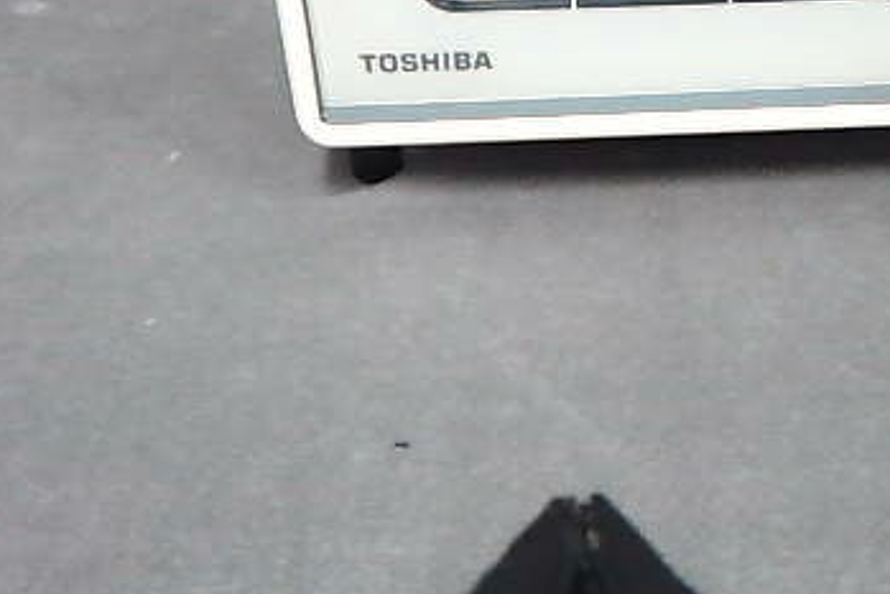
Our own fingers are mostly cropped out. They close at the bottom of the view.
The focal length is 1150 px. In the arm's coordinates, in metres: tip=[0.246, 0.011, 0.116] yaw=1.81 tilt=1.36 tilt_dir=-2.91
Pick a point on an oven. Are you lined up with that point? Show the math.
Oven: pixel (763, 72)
Going straight down, the gripper lands: below the picture
Gap right in the picture ≈ 0.062 m
Gap up in the picture ≈ 0.269 m
Picture right, in the arm's axes = (cos(yaw), sin(yaw)) = (cos(1.81), sin(1.81)) = (-0.237, 0.972)
Picture up, in the arm's axes = (-sin(yaw), cos(yaw)) = (-0.972, -0.237)
Move = gap right × picture right + gap up × picture up = 0.062 × (-0.237, 0.972) + 0.269 × (-0.972, -0.237) = (-0.276, -0.003) m
Goal = tip + move = (0.246, 0.011) + (-0.276, -0.003) = (-0.030, 0.008) m
Distance to move = √((-0.276)² + (-0.003)²) = 0.276 m
Lined up (within 0.02 m)? 0.276 ≥ 0.02, so no
